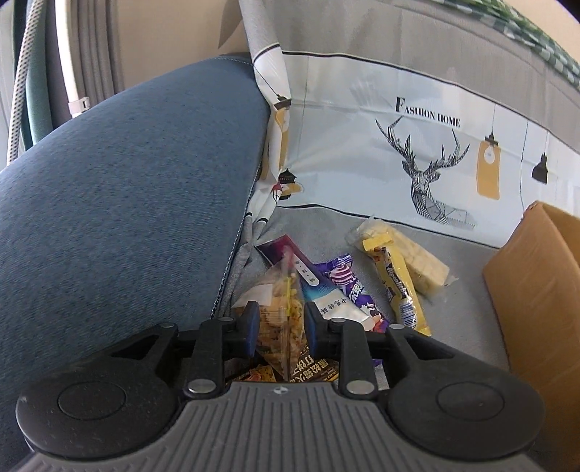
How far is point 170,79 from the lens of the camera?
0.804 ft

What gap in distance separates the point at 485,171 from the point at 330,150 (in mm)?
319

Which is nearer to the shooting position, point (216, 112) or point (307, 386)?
point (307, 386)

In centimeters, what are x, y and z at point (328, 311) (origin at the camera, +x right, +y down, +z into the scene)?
(3.8, 5.6, 21.4)

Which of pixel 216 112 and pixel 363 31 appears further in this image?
pixel 363 31

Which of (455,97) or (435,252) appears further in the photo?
(455,97)

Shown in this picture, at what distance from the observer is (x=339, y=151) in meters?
0.419

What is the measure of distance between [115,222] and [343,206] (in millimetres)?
313

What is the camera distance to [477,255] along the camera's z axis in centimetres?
31.9

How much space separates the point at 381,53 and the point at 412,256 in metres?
0.344

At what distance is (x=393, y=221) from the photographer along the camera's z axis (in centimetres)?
35.2

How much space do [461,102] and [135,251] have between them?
540 millimetres

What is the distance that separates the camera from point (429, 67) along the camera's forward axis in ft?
1.151

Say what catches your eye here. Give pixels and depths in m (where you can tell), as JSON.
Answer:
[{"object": "white-blue packet", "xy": [326, 294], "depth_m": 0.228}, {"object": "deer-print cover", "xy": [416, 153], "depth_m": 0.407}, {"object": "yellow bar", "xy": [397, 286], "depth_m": 0.240}, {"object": "cardboard box", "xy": [536, 283]}, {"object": "pale wafer pack", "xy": [416, 261], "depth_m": 0.268}]

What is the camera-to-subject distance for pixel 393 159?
0.412 m

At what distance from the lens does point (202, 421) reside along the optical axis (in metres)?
0.048

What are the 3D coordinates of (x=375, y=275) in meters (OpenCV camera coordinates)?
(0.102, 0.036, 0.282)

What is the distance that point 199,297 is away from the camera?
0.524ft
